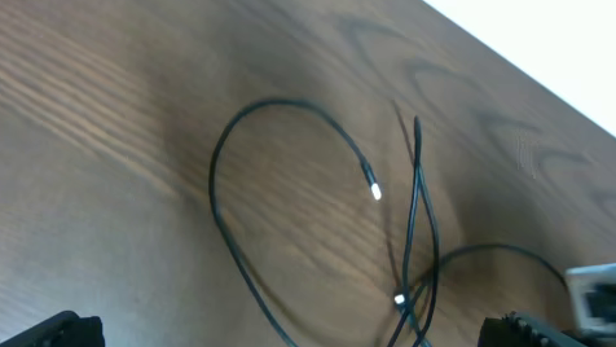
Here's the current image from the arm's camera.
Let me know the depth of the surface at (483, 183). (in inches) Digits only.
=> 19.1
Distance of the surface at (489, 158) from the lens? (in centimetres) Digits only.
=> 49.8
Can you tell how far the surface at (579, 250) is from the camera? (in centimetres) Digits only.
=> 51.9
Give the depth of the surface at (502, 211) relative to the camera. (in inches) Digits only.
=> 19.2
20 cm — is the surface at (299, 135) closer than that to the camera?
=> no
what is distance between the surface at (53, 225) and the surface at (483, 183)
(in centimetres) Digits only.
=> 43.2
